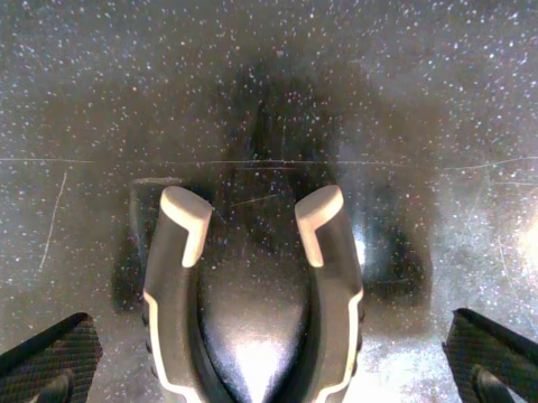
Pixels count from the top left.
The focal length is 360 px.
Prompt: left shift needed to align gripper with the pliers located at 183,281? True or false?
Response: true

